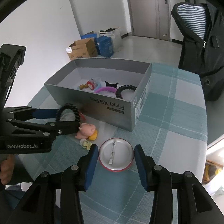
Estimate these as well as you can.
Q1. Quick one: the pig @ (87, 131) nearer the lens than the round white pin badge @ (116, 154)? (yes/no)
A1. no

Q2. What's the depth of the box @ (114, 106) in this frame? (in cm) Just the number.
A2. 12.3

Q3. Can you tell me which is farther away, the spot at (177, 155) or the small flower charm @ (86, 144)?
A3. small flower charm @ (86, 144)

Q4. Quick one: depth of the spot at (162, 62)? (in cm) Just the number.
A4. 104.0

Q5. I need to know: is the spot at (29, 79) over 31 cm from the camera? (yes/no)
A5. yes

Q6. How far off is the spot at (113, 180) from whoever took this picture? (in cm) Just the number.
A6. 11.2

